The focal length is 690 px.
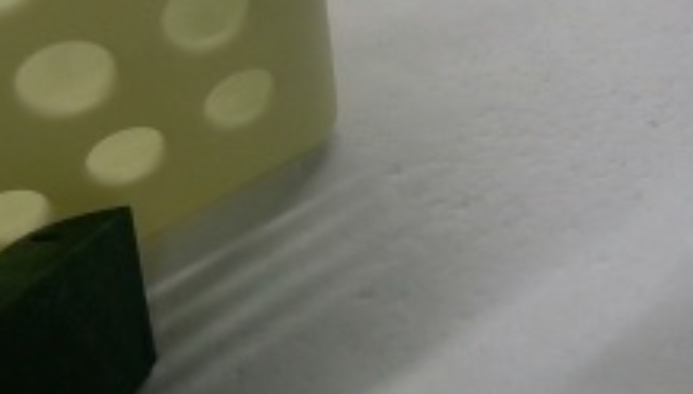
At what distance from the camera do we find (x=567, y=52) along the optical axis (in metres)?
0.12

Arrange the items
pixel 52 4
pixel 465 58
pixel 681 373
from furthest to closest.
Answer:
pixel 465 58 → pixel 681 373 → pixel 52 4

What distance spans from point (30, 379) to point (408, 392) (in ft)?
0.15

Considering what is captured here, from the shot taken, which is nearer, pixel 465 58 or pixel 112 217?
pixel 112 217

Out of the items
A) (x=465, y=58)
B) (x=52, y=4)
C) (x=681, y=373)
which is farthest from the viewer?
(x=465, y=58)

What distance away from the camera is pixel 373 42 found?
0.397 feet

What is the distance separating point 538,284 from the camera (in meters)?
0.10

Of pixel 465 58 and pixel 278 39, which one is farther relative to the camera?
pixel 465 58

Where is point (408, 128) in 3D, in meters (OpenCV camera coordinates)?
(0.010, -0.011, 0.112)

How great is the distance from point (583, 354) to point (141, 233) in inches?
2.55

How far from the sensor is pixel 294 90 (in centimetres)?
9.6

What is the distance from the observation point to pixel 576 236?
0.10 metres

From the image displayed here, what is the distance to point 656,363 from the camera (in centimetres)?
8.9

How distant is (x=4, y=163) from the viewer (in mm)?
78

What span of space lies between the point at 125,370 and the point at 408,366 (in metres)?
0.04

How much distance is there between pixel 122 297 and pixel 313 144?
40 millimetres

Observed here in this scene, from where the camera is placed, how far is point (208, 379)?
0.312ft

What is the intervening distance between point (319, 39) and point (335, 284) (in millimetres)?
34

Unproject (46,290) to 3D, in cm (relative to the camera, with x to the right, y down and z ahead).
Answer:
(-2.9, 0.9, 7.0)

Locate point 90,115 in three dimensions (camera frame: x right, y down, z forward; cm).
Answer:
(-2.7, -0.9, 8.0)

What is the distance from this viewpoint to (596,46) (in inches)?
4.59

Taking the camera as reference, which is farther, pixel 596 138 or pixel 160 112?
pixel 596 138

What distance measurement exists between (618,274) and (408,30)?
0.182ft
